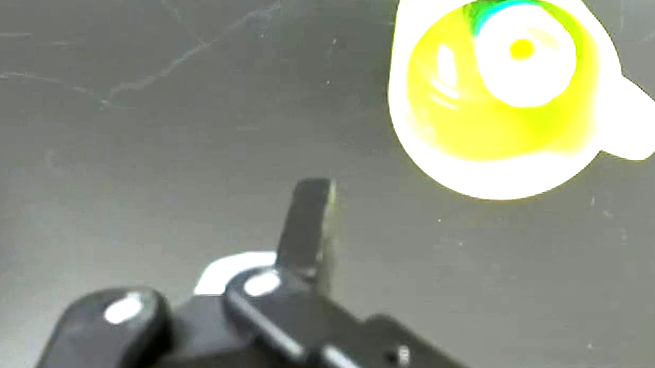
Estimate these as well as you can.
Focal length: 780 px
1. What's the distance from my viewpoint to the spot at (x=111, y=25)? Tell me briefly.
The spot at (x=111, y=25) sits 387 mm from the camera.
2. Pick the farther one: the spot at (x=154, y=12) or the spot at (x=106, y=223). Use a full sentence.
When the spot at (x=154, y=12) and the spot at (x=106, y=223) are compared by camera distance, the farther is the spot at (x=106, y=223).
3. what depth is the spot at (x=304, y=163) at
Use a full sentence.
The camera sees the spot at (x=304, y=163) at a depth of 414 mm.
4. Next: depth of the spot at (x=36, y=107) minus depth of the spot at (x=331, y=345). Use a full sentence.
Depth-wise, the spot at (x=36, y=107) exceeds the spot at (x=331, y=345) by 317 mm.
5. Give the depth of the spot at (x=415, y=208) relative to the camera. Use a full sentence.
Relative to the camera, the spot at (x=415, y=208) sits at a depth of 420 mm.
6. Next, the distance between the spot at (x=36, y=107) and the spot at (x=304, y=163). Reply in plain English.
Straight-line distance, the spot at (x=36, y=107) to the spot at (x=304, y=163): 139 mm.
